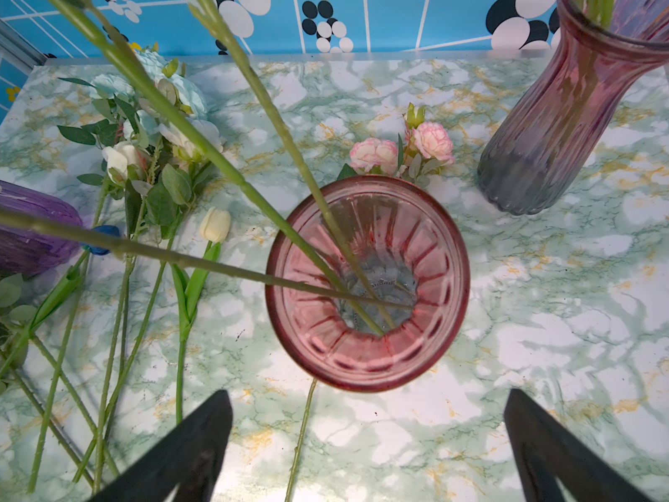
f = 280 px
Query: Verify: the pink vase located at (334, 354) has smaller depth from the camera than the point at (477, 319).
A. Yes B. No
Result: A.
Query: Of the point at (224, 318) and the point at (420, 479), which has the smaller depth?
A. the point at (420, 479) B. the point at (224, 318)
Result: A.
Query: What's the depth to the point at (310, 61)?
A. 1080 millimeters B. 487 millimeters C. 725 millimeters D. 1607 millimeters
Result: B.
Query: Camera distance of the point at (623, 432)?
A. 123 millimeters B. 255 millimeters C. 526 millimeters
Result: B.
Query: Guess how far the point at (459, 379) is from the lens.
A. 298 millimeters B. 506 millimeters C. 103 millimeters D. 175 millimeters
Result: A.
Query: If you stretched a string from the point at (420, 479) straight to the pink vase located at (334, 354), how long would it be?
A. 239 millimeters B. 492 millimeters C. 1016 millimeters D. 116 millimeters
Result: A.
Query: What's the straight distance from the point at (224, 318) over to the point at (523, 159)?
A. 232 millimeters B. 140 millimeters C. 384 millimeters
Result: C.
